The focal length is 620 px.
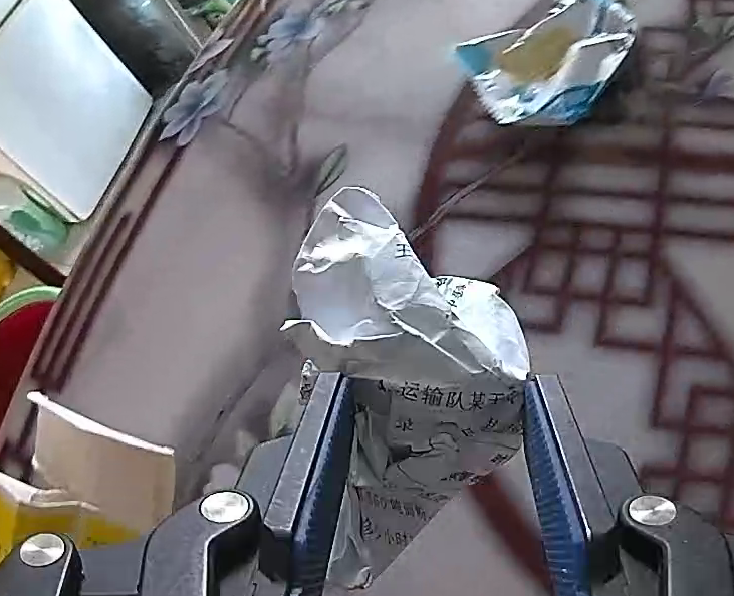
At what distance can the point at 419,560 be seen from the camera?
0.212 meters

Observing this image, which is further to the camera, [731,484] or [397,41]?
[397,41]

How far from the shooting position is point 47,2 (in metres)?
1.479

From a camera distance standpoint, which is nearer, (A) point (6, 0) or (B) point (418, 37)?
(B) point (418, 37)

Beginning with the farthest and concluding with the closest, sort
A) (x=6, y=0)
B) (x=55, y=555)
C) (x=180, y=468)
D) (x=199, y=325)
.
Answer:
(x=6, y=0)
(x=199, y=325)
(x=180, y=468)
(x=55, y=555)

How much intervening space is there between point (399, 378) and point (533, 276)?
0.141 m

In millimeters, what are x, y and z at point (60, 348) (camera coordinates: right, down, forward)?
(-190, 35, 352)

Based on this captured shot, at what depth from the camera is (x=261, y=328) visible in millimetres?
292

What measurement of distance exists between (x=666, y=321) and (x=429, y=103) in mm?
173

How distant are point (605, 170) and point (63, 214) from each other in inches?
72.50

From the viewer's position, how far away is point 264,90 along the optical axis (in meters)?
0.384

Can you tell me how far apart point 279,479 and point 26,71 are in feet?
5.938

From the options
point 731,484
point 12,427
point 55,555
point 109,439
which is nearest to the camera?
point 55,555

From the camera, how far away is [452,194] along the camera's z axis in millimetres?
282

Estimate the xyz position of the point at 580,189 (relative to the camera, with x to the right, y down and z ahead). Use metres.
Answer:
(0.092, -0.046, 0.254)

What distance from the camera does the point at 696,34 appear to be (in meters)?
0.264

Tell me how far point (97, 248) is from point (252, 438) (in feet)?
0.639

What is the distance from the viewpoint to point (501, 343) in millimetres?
120

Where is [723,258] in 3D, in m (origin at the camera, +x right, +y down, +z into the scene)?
(0.138, -0.013, 0.212)

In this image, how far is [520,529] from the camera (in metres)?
0.202

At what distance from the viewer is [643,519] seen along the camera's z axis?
7.6 centimetres

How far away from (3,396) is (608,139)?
24.19 inches

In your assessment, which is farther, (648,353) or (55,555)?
(648,353)
